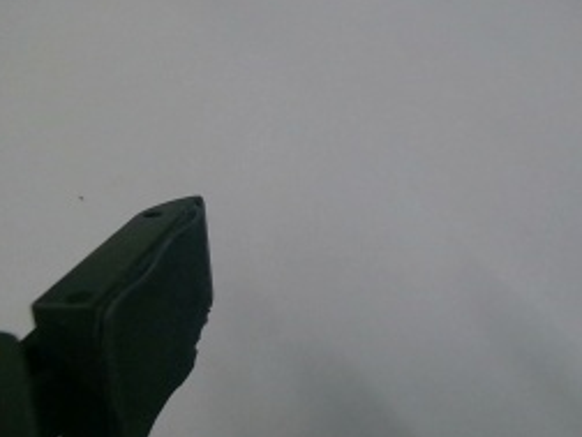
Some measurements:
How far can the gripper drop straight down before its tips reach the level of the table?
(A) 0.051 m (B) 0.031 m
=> A
